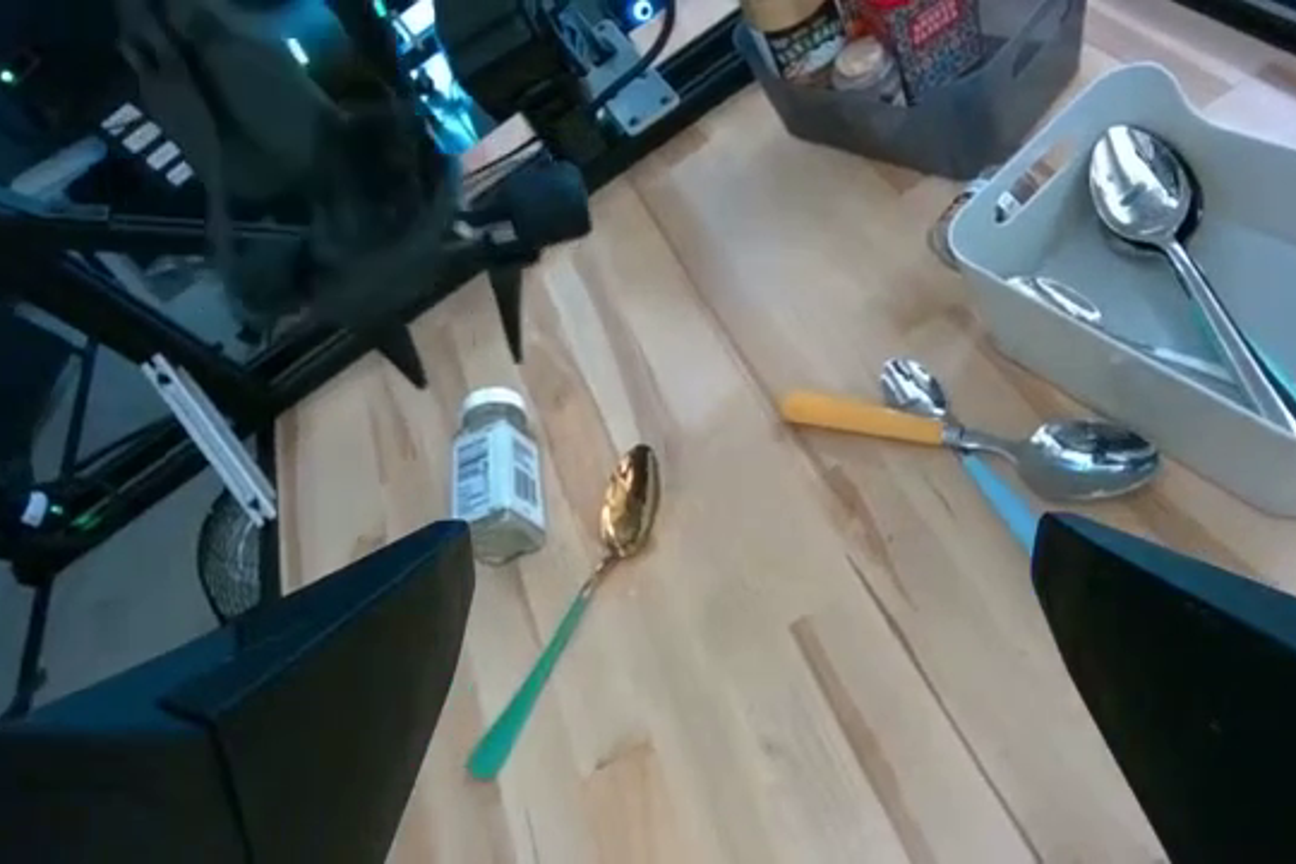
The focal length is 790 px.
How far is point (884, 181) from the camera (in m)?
0.516
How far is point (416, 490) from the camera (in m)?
0.558
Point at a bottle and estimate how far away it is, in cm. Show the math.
Pixel: (807, 51)
Opposite edges: (759, 43), (841, 43)
Size in pixels = 841 - 759 = 82 px
Actual size: about 5.3 cm
Distance = focal length * actual size / size in pixels = 790 * 5.3 / 82 = 51.1 cm
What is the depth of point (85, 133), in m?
1.551
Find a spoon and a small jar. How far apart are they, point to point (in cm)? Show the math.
Spoon: pixel (632, 500), depth: about 44.5 cm
Small jar: pixel (498, 481), depth: about 47.3 cm
Difference in the image plane: about 8.4 cm
Depth difference = 47.3 - 44.5 = 2.8 cm
Straight-line distance = sqrt(difference in the image plane^2 + depth difference^2) = sqrt(8.4^2 + 2.8^2) = 8.9 cm
